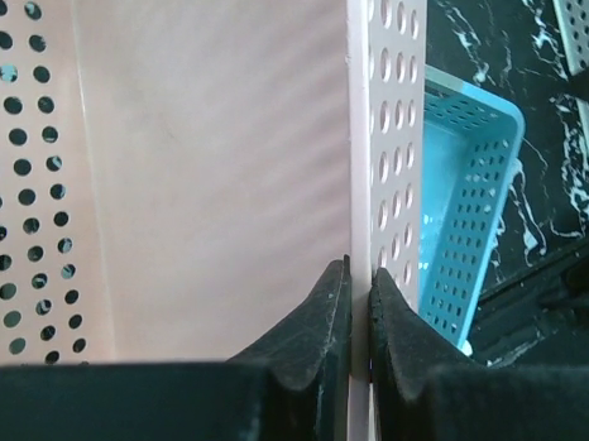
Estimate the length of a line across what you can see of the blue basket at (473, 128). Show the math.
True span: about 20.0 cm
Opposite edges: (466, 337), (475, 88)
Apparent span = sqrt((475 - 466)^2 + (337 - 88)^2) = 249 px
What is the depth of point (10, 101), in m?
0.226
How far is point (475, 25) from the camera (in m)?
0.491
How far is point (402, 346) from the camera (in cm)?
8.3
